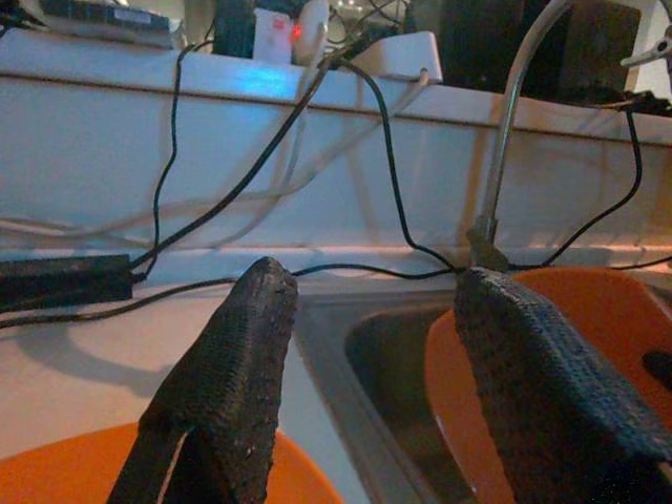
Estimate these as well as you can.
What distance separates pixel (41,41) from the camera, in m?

Somewhere near 0.362 meters.

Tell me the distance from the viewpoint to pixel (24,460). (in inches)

Close to 7.5 inches.

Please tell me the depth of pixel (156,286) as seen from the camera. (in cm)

Somewhere near 44.0 centimeters.

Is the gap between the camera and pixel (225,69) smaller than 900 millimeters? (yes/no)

Yes

